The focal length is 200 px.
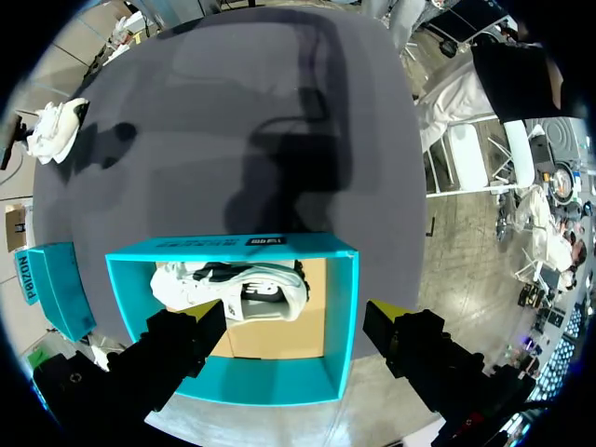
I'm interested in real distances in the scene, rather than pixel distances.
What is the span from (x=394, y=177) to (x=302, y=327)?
36.5 centimetres

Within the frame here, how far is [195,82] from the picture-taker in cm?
30.0

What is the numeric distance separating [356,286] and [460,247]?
1724 millimetres

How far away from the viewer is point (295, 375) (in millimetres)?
330

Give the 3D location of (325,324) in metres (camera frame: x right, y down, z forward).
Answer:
(0.061, 0.205, 0.380)

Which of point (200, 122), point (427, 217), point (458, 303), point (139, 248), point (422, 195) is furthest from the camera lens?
point (458, 303)

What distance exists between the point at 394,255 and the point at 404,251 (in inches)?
1.11

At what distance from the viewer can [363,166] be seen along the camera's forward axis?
351 mm

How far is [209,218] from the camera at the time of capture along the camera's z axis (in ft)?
1.114

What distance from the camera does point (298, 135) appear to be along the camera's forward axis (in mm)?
335

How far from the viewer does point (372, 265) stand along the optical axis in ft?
1.237

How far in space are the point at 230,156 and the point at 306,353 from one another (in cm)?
44.3

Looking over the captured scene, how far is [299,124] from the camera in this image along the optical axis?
33.3 centimetres

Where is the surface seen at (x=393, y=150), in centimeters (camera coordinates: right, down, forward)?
(20.1, -16.1, 35.2)

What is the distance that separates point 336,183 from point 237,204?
7.22 inches

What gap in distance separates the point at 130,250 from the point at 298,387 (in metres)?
0.387

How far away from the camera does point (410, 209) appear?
0.370 meters

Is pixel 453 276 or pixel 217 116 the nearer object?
pixel 217 116

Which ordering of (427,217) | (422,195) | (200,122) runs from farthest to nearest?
(427,217) → (422,195) → (200,122)

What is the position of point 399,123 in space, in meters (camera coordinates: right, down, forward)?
(0.225, -0.229, 0.346)

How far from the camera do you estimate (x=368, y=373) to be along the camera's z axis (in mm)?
1394

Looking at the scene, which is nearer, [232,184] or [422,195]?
[232,184]
